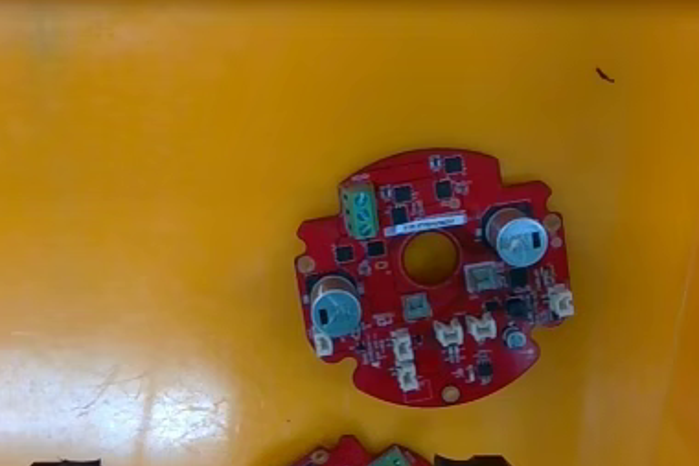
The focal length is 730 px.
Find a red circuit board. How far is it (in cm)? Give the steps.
Pixel: (396, 345)
Opposite edges: (301, 294), (567, 261)
Size in pixels = sqrt((567 - 301)**2 + (294 - 261)**2) = 268 px
Physical size ~ 9.2 cm
Distance from the camera = focal length * physical size / size in pixels = 730 * 9.2 / 268 = 25.1 cm
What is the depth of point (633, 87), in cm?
23.6
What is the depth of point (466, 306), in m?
0.247
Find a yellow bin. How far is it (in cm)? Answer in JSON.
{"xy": [107, 4], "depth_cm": 22.9}
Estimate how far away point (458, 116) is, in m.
0.239
